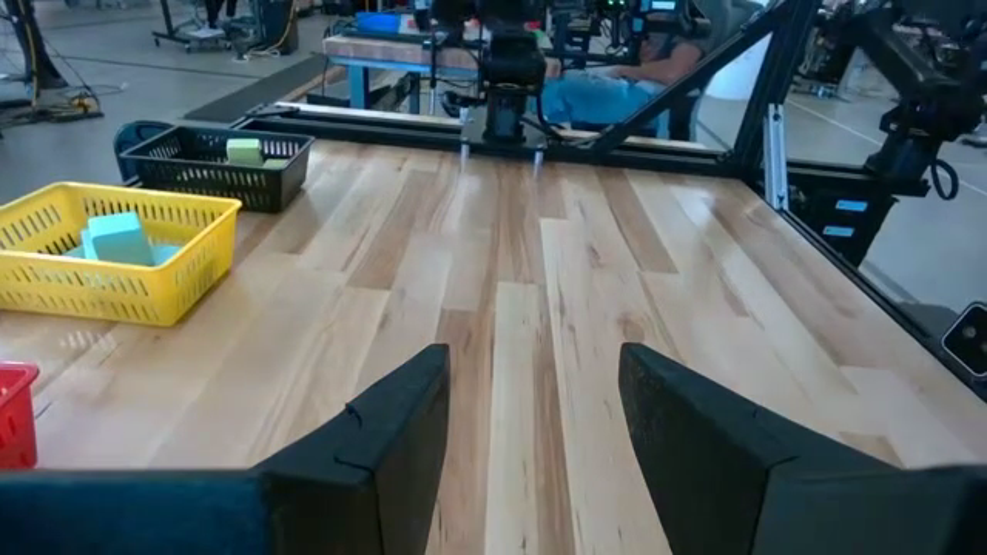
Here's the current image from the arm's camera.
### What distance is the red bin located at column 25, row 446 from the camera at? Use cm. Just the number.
24.1

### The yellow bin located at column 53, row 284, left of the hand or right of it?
left

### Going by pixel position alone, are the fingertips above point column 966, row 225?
no

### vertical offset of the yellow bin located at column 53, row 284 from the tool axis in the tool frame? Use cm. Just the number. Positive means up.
-5.7

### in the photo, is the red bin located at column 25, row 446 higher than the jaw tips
no

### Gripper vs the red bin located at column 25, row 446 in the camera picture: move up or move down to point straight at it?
down

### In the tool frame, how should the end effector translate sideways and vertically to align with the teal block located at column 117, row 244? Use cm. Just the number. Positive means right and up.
-27.1, -3.6

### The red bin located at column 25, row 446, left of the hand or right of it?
left

